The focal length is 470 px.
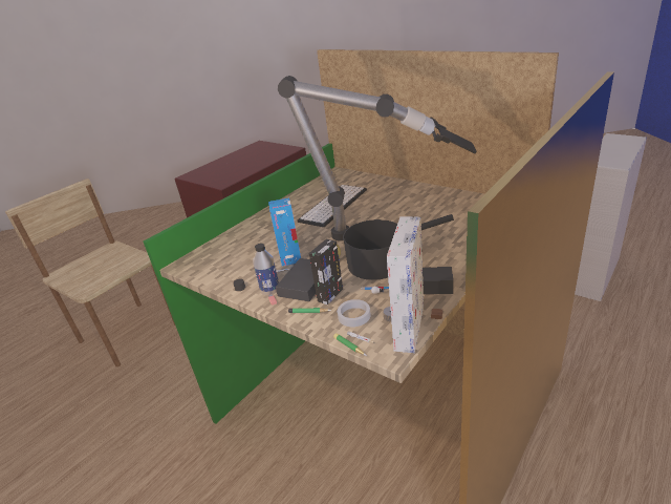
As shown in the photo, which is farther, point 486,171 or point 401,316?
point 486,171

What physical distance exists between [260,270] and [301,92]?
0.570m

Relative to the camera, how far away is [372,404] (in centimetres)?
214.3

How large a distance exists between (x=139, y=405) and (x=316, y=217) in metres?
1.295

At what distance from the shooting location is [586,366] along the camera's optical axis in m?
2.161

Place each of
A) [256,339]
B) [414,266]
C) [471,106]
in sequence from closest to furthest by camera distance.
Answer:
[414,266], [471,106], [256,339]

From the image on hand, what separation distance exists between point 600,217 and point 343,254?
1454mm

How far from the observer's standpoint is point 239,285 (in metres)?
1.553

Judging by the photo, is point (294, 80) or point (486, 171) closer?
point (294, 80)

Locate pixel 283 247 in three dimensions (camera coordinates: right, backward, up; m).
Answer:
(-0.176, -1.626, 0.016)

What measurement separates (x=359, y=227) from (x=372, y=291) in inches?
10.80

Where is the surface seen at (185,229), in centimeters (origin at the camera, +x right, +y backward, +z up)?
(-55.6, -178.6, 8.3)

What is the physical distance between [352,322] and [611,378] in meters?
1.464

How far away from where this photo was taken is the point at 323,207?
1.984 meters

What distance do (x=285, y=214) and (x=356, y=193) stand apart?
1.881 feet

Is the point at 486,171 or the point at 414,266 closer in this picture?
the point at 414,266

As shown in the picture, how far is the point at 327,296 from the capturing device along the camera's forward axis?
1.434 m

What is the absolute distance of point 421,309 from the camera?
1.341 m

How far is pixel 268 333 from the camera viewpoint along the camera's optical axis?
2309mm

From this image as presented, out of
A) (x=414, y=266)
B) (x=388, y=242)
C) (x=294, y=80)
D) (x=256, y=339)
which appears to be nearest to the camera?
(x=414, y=266)

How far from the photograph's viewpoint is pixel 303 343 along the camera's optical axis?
2549 mm

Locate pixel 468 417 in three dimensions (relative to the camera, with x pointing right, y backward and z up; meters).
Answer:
(0.303, -1.068, -0.377)

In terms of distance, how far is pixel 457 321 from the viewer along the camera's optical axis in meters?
2.400
